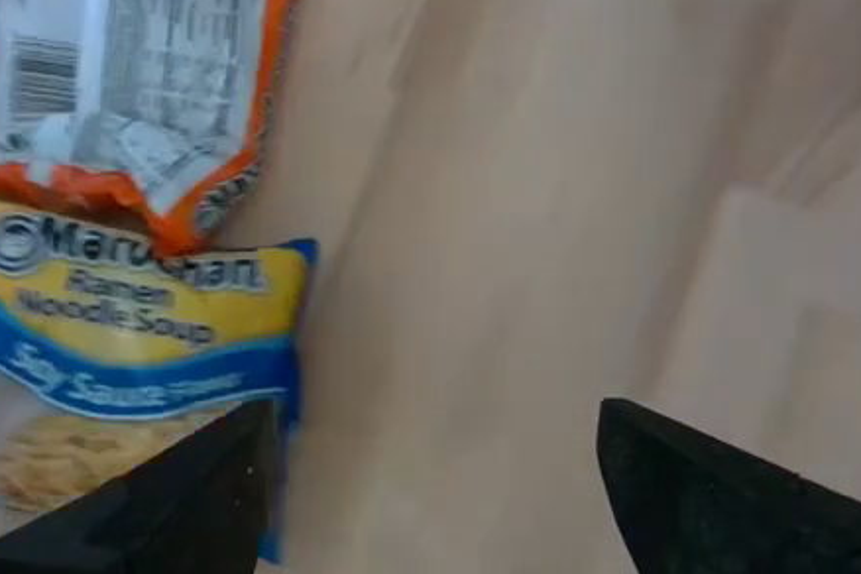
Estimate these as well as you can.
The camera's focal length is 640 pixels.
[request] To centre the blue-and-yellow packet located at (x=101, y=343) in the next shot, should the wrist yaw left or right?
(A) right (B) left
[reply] (B)
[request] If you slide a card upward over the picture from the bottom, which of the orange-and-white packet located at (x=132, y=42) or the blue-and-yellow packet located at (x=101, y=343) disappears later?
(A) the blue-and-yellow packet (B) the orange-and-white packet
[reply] (B)
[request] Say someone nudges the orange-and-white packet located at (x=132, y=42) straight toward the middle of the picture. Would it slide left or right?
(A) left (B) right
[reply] (B)
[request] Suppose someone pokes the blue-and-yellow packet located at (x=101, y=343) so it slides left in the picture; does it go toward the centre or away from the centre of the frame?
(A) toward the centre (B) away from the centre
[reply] (B)
